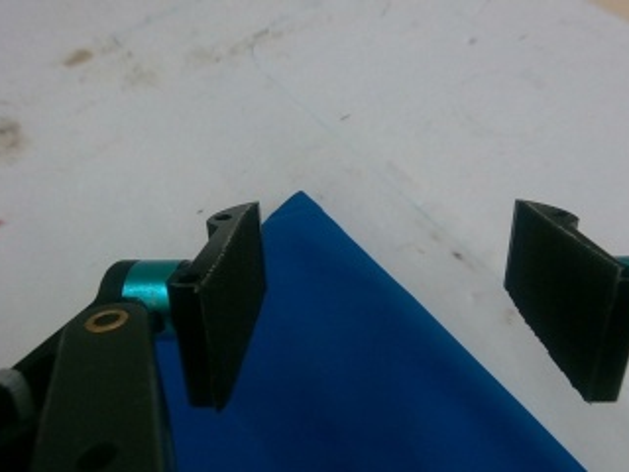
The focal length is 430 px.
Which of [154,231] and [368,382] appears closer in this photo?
[368,382]

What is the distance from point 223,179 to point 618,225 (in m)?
0.18

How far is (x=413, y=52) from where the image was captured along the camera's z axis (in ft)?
0.80

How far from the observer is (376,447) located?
0.14 metres

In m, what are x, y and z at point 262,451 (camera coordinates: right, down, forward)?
(-0.017, 0.071, 0.140)

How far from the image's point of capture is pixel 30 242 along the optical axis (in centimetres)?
19.2

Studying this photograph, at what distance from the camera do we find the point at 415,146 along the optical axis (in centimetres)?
20.7

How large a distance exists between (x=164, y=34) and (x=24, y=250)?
15.2 cm

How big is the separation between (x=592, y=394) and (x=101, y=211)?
19.6 cm

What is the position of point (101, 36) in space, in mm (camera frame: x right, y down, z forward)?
(-129, -121, 267)

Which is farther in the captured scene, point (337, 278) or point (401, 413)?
point (337, 278)

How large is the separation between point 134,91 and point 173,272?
0.630ft

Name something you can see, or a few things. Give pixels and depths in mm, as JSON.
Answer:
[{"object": "cloth", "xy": [350, 362], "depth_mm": 152}]

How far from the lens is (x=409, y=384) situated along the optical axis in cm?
14.7

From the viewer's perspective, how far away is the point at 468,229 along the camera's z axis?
0.18m

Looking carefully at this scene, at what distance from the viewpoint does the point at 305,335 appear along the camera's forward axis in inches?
6.22

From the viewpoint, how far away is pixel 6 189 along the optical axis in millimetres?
207

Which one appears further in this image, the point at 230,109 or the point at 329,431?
the point at 230,109
